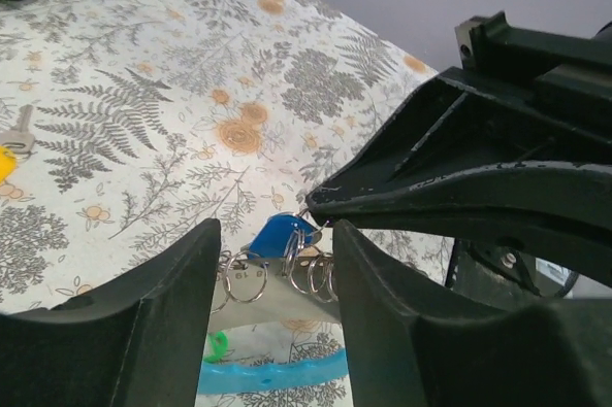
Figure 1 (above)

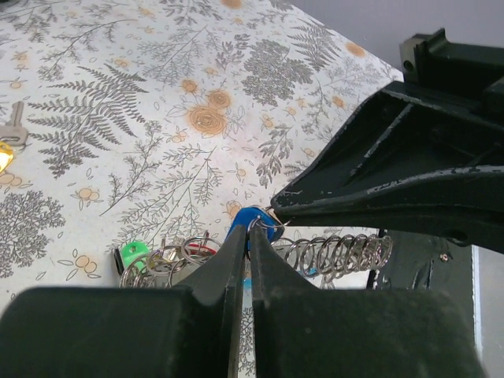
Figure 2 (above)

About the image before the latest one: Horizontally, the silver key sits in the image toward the left.
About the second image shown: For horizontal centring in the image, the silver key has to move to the right.
